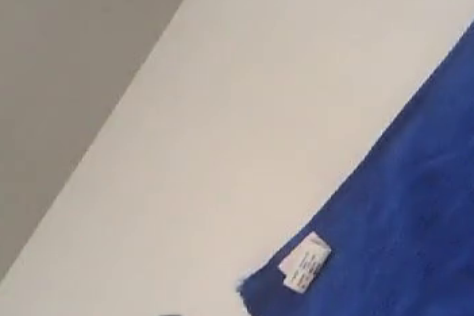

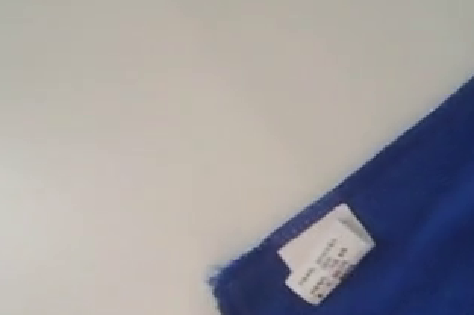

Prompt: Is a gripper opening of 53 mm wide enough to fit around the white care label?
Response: Yes

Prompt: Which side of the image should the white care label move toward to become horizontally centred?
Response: Left

